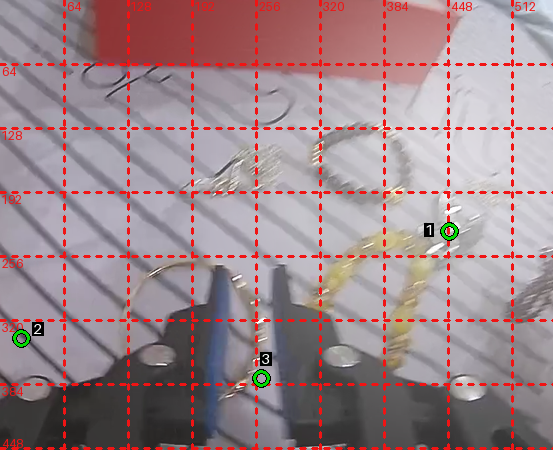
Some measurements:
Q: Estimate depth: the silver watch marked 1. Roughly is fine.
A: The silver watch marked 1 has a depth from the camera of 21 centimetres.
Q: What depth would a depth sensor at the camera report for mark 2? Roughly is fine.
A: From the lens, mark 2 is about 13 centimetres away.
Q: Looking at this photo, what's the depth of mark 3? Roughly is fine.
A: The estimated depth of mark 3 from the camera is 15 centimetres.
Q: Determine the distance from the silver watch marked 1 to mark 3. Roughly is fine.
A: The Euclidean distance from the silver watch marked 1 to mark 3 measures 12 centimetres.
